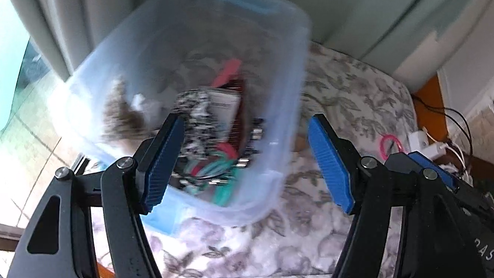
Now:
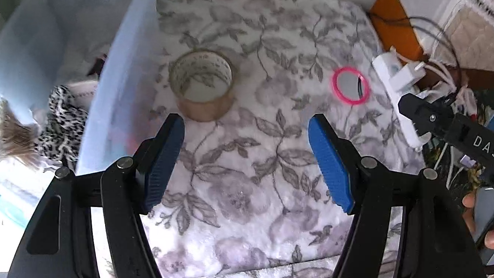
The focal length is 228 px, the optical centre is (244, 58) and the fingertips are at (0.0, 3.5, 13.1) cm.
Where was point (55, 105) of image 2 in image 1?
[189, 106]
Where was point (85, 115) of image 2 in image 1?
[218, 123]
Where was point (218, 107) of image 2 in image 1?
[302, 142]
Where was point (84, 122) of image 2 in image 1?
[217, 129]
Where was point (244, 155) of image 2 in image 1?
[314, 184]
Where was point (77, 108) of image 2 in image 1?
[213, 115]
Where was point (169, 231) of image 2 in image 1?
[243, 234]
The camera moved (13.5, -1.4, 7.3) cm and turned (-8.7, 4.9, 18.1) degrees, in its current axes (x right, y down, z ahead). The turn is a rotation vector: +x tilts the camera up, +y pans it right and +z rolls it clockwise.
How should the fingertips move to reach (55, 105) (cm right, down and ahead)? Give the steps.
In image 1: (189, 106)
Lens distortion: too large to triangulate
Depth by eye: about 17.8 cm
Right of the camera: about -20.3 cm
Down from the camera: about 5.1 cm
Offset = (right, down, depth) - fingertips = (-20.3, 5.1, 17.8) - (0.0, 3.5, 13.1) = (-20.3, 1.6, 4.7) cm
Between the fingers? no
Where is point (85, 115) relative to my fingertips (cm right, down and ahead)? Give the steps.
In image 1: (218, 123)
Lens distortion: too large to triangulate
Depth by eye: about 19.2 cm
Right of the camera: about -16.8 cm
Down from the camera: about 6.1 cm
Offset = (right, down, depth) - fingertips = (-16.8, 6.1, 19.2) - (0.0, 3.5, 13.1) = (-16.8, 2.6, 6.1) cm
Between the fingers? no
